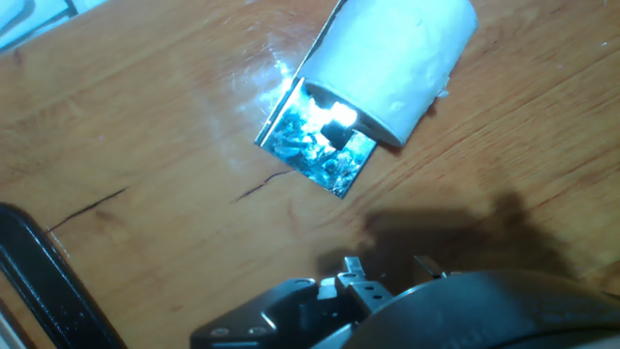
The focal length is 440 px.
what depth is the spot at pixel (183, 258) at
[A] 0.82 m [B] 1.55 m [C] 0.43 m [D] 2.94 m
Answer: [C] 0.43 m
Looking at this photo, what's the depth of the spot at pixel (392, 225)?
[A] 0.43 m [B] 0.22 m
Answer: [A] 0.43 m
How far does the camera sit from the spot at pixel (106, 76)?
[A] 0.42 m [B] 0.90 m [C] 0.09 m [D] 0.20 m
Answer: [A] 0.42 m
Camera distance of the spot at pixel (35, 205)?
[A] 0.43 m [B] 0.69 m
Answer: [A] 0.43 m
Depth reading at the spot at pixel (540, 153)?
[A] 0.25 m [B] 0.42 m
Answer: [B] 0.42 m
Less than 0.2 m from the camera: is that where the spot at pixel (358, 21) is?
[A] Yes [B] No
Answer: [B] No
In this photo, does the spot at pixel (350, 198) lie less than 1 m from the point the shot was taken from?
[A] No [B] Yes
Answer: [B] Yes
